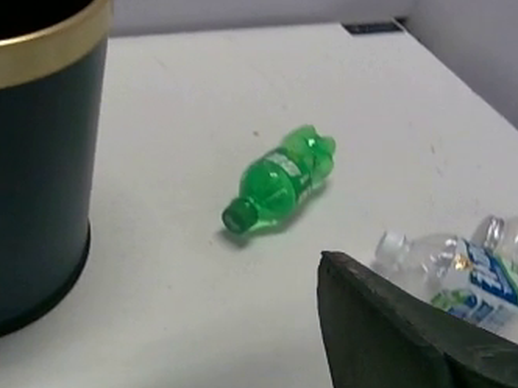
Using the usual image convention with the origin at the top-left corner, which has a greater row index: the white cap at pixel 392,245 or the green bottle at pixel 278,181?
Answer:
the white cap
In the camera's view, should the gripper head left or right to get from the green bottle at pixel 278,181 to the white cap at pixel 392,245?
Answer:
right
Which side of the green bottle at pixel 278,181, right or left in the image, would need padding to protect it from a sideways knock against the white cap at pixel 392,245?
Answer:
right
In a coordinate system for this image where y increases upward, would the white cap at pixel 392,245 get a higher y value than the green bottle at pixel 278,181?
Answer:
no
